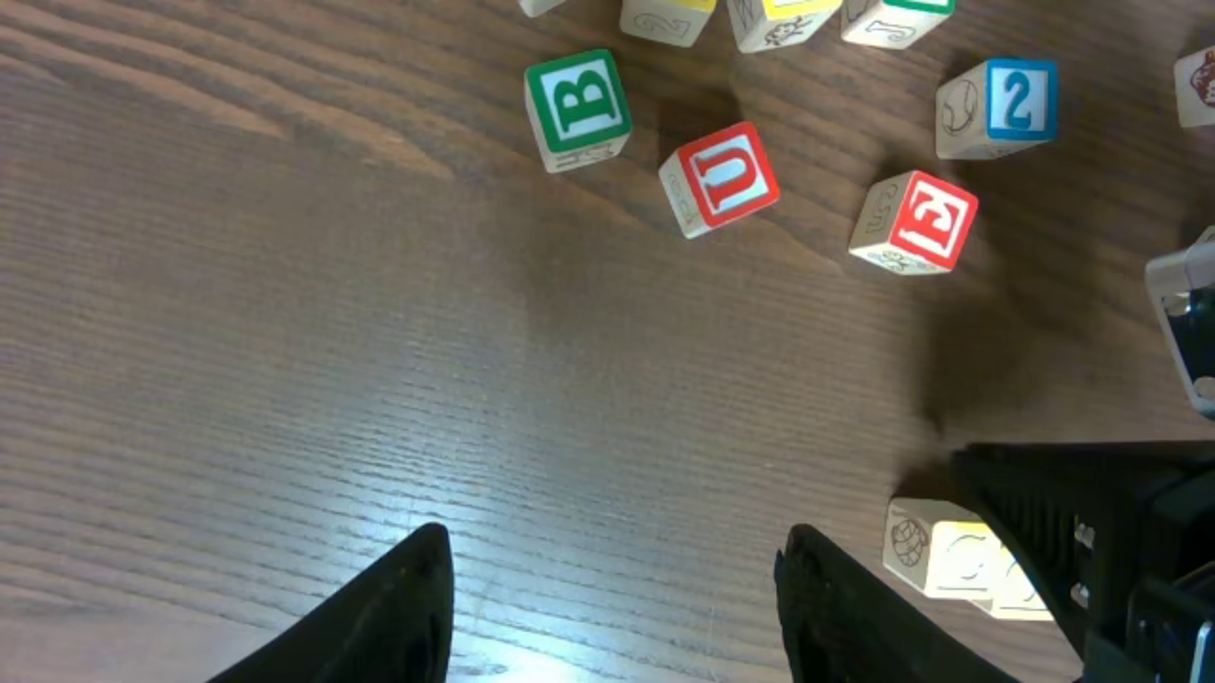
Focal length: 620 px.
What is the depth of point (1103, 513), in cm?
16.5
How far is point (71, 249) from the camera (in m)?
0.215
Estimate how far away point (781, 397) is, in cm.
25.4
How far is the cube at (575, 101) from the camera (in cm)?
20.5
